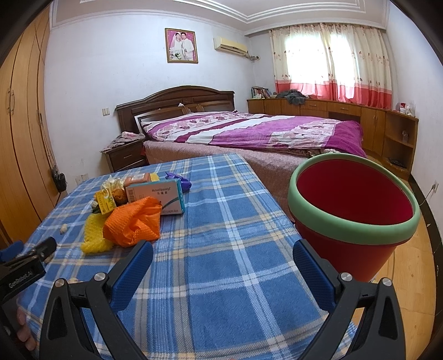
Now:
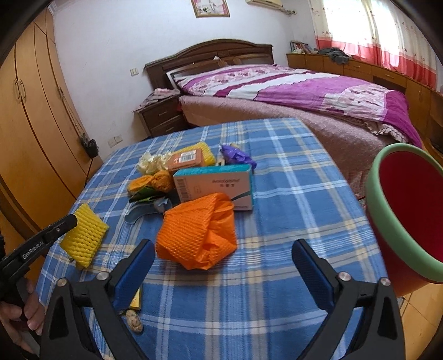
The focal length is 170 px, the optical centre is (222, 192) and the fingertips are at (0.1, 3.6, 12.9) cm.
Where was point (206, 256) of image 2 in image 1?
[131, 234]
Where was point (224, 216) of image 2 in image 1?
[153, 212]
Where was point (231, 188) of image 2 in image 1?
[165, 195]
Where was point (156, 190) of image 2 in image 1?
[114, 200]
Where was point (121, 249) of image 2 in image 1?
[81, 244]
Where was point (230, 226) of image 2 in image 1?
[156, 220]
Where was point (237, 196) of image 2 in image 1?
[170, 202]
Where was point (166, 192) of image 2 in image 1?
[121, 202]
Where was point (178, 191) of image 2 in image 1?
[129, 199]
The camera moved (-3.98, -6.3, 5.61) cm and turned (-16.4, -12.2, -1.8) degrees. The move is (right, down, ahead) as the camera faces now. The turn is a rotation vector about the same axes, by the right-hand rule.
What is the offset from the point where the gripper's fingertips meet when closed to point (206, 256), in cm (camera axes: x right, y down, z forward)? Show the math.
Match in image 1: (131, 234)
Lens distortion: large, but it has little effect on this depth
Corrected for the turn = (131, 234) rotated by (16.4, 12.2, 1.8) degrees = (175, 181)
Disparity in y = 181 - 256 = -75 px
Pixels from centre = 181 - 192 = -11 px
Depth = (focal length * move down - pixels from centre * move ahead) / disparity = (170 * (-6.3) - (-11) * 5.61) / (-75) = (-1071 - (-61.71)) / (-75) = -1009.29 / (-75) = 13.5 cm
Right of the camera: about -1.3 cm
Down from the camera: about 5.3 cm
Offset = (right, down, depth) - fingertips = (-1.3, 5.3, 13.5) - (0.1, 3.6, 12.9) = (-1.4, 1.7, 0.6) cm
Between the fingers? maybe
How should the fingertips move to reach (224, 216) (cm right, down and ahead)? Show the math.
Match in image 1: (153, 212)
Lens distortion: small
Corrected for the turn = (153, 212) rotated by (16.4, 12.2, 1.8) degrees = (192, 162)
Disparity in y = 162 - 216 = -54 px
Pixels from centre = 162 - 192 = -30 px
Depth = (focal length * move down - pixels from centre * move ahead) / disparity = (170 * (-6.3) - (-30) * 5.61) / (-54) = (-1071 - (-168.3)) / (-54) = -902.7 / (-54) = 16.7 cm
Right of the camera = (x - centre x) * depth / focal length = (224 - 222) * 16.7 / 170 = 0.2 cm
Down from the camera = (y - centre y) * depth / focal length = (216 - 192) * 16.7 / 170 = 2.4 cm
Offset = (right, down, depth) - fingertips = (0.2, 2.4, 16.7) - (0.1, 3.6, 12.9) = (0.1, -1.2, 3.8) cm
Between the fingers? no
